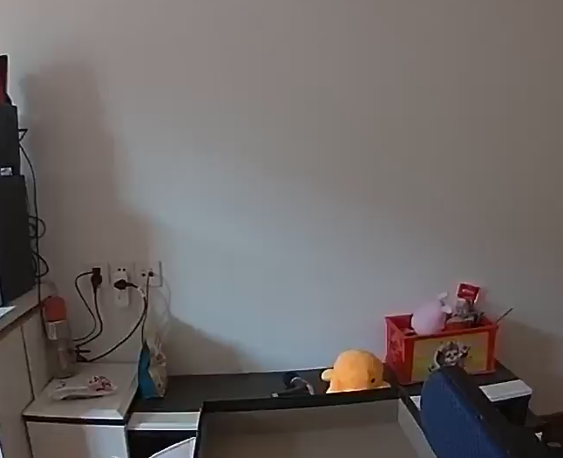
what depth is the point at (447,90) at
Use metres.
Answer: 1.71
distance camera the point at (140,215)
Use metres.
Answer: 1.65
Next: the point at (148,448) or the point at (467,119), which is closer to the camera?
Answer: point at (148,448)
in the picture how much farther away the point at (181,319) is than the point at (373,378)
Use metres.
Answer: 0.22
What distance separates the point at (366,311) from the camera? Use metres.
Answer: 1.74
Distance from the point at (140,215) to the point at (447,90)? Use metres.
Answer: 1.10
